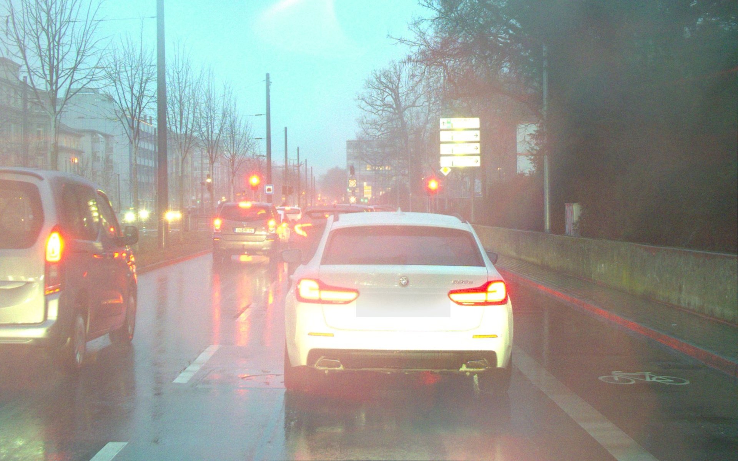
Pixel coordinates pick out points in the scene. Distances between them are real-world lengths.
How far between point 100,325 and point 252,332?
60.2 inches

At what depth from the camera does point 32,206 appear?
1051 centimetres

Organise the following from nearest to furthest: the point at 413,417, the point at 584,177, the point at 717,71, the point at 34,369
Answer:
the point at 413,417, the point at 34,369, the point at 717,71, the point at 584,177

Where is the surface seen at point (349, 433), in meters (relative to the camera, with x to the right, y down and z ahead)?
(-0.13, 1.53, 9.74)

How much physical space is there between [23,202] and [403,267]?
3098mm

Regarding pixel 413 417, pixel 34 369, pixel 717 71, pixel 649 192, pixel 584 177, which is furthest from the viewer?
pixel 584 177

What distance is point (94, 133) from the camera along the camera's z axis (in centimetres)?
1047

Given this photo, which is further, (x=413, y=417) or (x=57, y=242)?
(x=57, y=242)

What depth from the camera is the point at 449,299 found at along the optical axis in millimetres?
9801

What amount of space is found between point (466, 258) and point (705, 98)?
12.9 metres

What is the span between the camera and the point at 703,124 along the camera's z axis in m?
20.8

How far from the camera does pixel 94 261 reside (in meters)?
10.5

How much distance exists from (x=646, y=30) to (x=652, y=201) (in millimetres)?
6261

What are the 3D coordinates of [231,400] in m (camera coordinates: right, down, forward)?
(-1.00, 1.28, 9.73)

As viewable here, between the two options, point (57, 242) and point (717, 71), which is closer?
point (57, 242)

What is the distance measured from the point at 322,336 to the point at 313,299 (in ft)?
1.00

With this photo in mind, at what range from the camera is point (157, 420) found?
1028 cm

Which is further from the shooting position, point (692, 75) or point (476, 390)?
point (692, 75)

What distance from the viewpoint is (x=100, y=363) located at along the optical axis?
1051 centimetres

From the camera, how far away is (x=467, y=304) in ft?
32.2

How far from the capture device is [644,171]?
2556 centimetres

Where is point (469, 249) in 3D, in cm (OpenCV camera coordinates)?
(77, 17, 984)

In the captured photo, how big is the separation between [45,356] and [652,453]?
192 inches
